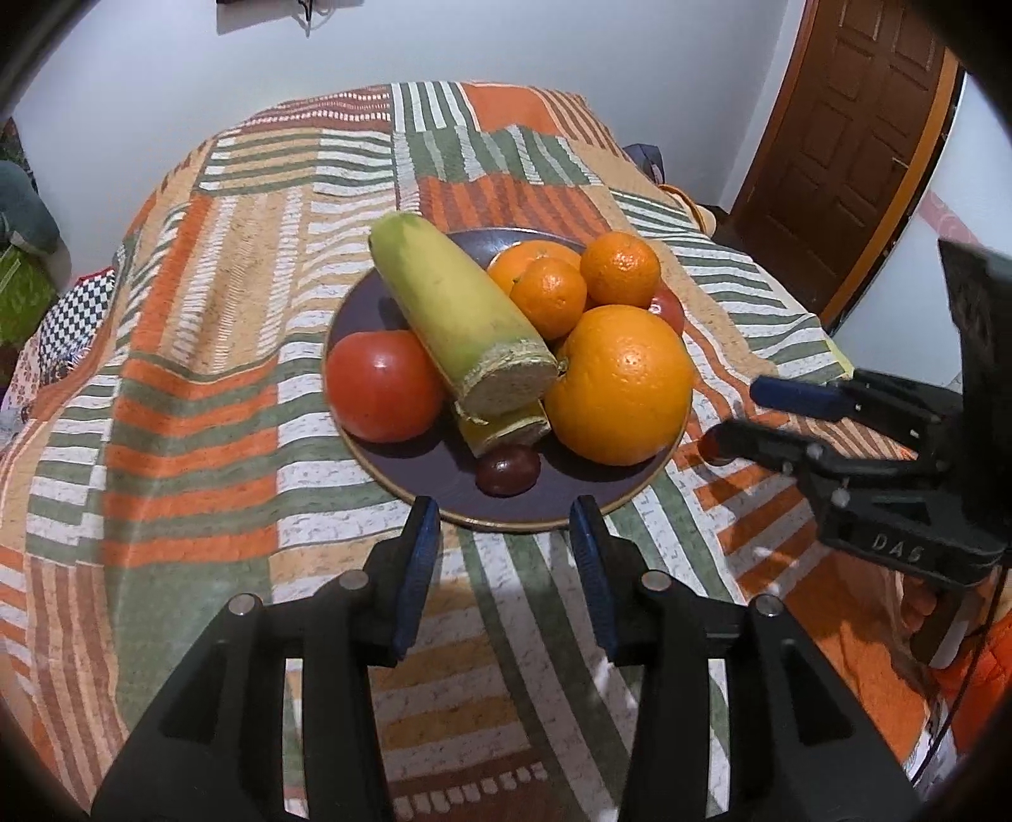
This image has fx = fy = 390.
Which of the two, the striped patchwork cloth located at x=188, y=472 or the cut yellow-green gourd located at x=497, y=363, is further from the camera? -> the striped patchwork cloth
Which of the two, the purple plate located at x=434, y=463 or the tomato located at x=384, y=386, is further from the camera? -> the purple plate
For the log: distance between the cut yellow-green gourd located at x=497, y=363 and the purple plate located at x=434, y=463, in mm? -> roughly 67mm
